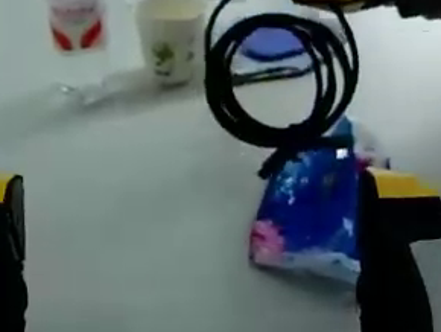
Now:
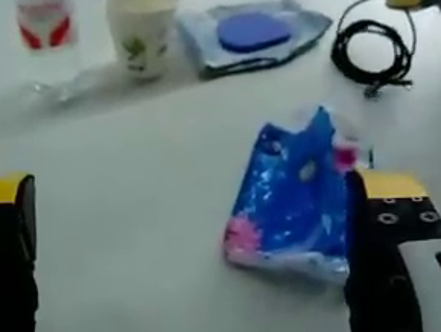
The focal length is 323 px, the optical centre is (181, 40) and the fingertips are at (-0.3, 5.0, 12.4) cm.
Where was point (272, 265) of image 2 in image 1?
[296, 266]
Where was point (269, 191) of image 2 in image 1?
[293, 195]
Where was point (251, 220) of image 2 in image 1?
[275, 223]
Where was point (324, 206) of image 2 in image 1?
[346, 210]
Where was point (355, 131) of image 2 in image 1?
[374, 142]
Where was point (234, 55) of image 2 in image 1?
[259, 63]
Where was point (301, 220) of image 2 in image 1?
[324, 223]
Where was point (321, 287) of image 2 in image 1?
[342, 287]
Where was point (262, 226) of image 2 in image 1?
[286, 229]
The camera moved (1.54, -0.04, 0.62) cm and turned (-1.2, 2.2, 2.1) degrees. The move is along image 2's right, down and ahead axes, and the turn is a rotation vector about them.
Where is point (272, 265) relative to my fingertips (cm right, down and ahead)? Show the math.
Same point in image 1: (296, 266)
Lens distortion: too large to triangulate
Depth by eye ~ 15.5 cm
Right of the camera ~ 5.5 cm
Down from the camera ~ 13.6 cm
Offset = (right, down, depth) - fingertips = (5.5, 13.6, 15.5) - (-0.3, 5.0, 12.4) = (5.8, 8.6, 3.1) cm
Is that point where the fingertips would close? no
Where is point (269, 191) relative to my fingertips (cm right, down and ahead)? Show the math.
Same point in image 1: (293, 195)
Lens distortion: too large to triangulate
Depth by eye ~ 20.9 cm
Right of the camera ~ 6.4 cm
Down from the camera ~ 10.9 cm
Offset = (right, down, depth) - fingertips = (6.4, 10.9, 20.9) - (-0.3, 5.0, 12.4) = (6.7, 5.9, 8.5) cm
Is that point where the fingertips would close? no
